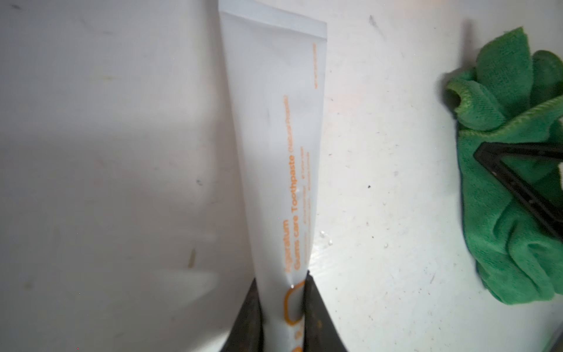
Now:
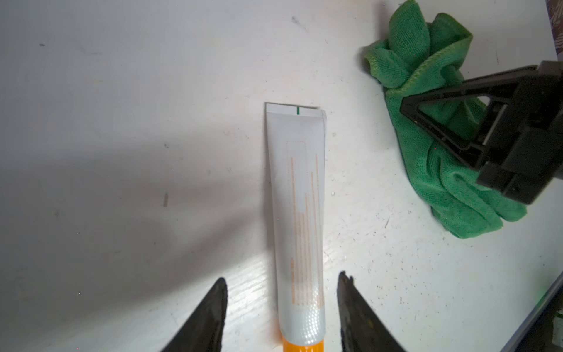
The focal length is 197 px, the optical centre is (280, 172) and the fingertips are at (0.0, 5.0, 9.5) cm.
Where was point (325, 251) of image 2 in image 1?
[370, 315]
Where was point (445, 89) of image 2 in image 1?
[548, 146]
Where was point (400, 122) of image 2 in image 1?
[473, 169]
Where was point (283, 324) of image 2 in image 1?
out of view
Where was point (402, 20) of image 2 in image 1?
[504, 52]
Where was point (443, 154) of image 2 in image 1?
[526, 218]
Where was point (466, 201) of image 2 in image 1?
[529, 271]
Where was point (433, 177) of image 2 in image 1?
[499, 238]
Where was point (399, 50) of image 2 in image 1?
[494, 87]
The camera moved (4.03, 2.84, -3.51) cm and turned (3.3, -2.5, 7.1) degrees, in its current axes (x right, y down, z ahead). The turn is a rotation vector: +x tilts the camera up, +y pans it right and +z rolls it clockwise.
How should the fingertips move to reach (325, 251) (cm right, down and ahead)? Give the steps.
In image 1: (370, 315)
Lens distortion: small
Without the rotation = (370, 315) rotated by (-3.3, 2.5, -7.1) degrees = (404, 323)
Shift in x = 404 - 325 = 79 px
Pixels from centre = 404 - 280 = 124 px
Depth = (focal length * move right - pixels from centre * move ahead) / shift = (197 * 4.03 - 124 * (-3.51)) / 79 = (793.91 - (-435.24)) / 79 = 1229.15 / 79 = 15.6 cm
Right of the camera ~ 3.6 cm
Down from the camera ~ 5.8 cm
Offset = (right, down, depth) - fingertips = (3.6, 5.8, 15.6) - (0.0, 5.0, 9.5) = (3.6, 0.8, 6.1) cm
Between the fingers? no
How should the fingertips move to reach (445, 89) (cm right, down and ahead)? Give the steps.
In image 1: (548, 146)
Lens distortion: small
Without the rotation = (548, 146) rotated by (-3.3, 2.5, -7.1) degrees = (566, 121)
Shift in x = 566 - 445 = 121 px
Pixels from centre = 566 - 280 = 286 px
Depth = (focal length * move right - pixels from centre * move ahead) / shift = (197 * 4.03 - 286 * (-3.51)) / 121 = (793.91 - (-1003.86)) / 121 = 1797.77 / 121 = 14.9 cm
Right of the camera ~ 12.6 cm
Down from the camera ~ -5.9 cm
Offset = (right, down, depth) - fingertips = (12.6, -5.9, 14.9) - (0.0, 5.0, 9.5) = (12.6, -10.9, 5.4) cm
Between the fingers? no
